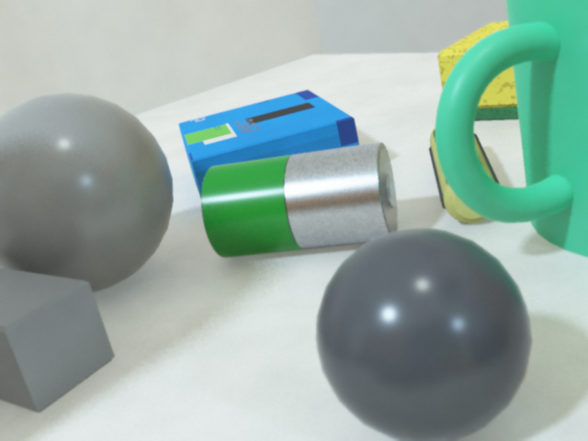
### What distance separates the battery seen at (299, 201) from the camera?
Approximately 0.238 meters.

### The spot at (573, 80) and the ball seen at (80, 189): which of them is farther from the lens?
I'd go with the ball seen at (80, 189).

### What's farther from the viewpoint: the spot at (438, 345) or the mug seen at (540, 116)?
The mug seen at (540, 116) is the more distant one.

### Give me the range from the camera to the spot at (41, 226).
Maybe 0.225 meters.

